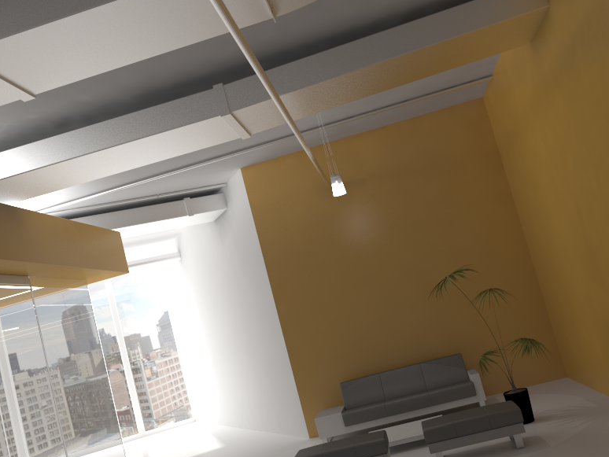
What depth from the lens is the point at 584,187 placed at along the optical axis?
722 centimetres

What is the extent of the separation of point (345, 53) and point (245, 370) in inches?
312

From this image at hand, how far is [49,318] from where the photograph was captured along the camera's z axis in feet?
30.7

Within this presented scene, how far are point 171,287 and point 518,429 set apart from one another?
12246mm

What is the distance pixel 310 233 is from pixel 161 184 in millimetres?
2522

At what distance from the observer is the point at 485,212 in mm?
10940

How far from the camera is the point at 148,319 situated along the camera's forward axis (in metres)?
18.4

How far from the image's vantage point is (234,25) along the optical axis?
182 inches

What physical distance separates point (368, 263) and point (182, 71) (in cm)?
514

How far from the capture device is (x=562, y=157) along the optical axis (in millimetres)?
7685

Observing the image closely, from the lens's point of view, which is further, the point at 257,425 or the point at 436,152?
the point at 257,425

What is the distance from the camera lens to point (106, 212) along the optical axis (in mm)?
12137

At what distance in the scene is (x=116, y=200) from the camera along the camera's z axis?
11.5 m

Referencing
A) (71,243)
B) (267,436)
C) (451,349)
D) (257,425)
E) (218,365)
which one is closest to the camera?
(71,243)

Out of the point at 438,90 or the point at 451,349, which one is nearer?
the point at 438,90

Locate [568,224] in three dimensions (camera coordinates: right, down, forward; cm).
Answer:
(306, -4, 819)

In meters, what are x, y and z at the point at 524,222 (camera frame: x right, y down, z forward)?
(3.31, -0.08, 10.59)

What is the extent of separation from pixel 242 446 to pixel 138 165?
595cm

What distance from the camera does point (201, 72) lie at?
7160 mm

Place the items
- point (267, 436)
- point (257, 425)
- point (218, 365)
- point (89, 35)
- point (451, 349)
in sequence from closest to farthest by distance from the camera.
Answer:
point (89, 35) → point (451, 349) → point (267, 436) → point (257, 425) → point (218, 365)

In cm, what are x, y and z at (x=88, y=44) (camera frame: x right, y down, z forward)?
(-157, -133, 506)

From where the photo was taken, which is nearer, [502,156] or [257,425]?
[502,156]

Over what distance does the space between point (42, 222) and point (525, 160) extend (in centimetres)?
638
